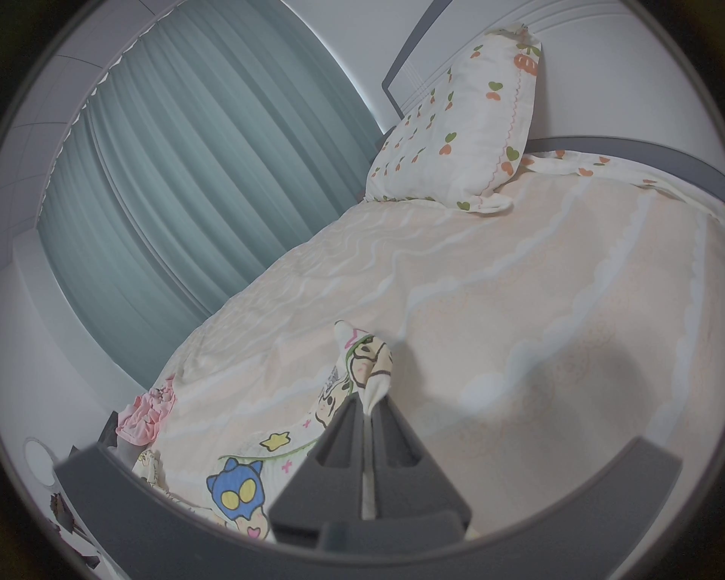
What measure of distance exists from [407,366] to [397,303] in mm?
68

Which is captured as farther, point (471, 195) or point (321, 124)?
point (321, 124)

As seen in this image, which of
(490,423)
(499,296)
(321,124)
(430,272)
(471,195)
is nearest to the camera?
(490,423)

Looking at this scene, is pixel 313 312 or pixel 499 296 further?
pixel 313 312

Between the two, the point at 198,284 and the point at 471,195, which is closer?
the point at 471,195

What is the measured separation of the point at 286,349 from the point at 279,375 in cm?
4.0

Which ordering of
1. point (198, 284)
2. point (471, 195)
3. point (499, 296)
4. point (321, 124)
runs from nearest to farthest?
point (499, 296) < point (471, 195) < point (321, 124) < point (198, 284)

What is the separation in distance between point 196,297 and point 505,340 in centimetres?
164.8

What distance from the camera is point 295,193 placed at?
3.523 feet

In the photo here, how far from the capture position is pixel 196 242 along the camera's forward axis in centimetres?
101.6

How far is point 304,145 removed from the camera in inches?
38.17

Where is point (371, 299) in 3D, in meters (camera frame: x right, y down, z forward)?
(0.010, 0.009, 0.206)

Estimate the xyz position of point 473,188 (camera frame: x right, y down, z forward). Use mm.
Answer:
(158, -144, 235)

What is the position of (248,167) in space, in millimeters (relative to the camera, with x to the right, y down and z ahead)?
(-668, -728, 934)

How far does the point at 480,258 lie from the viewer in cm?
15.9

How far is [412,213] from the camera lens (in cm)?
34.7

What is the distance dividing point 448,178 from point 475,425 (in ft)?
1.014

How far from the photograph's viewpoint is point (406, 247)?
251 mm

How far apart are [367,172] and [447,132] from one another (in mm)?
1018

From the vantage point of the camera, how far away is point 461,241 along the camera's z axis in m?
0.196

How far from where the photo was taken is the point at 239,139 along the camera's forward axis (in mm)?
850

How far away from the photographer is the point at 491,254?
0.513 ft

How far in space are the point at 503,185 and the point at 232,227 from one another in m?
1.329
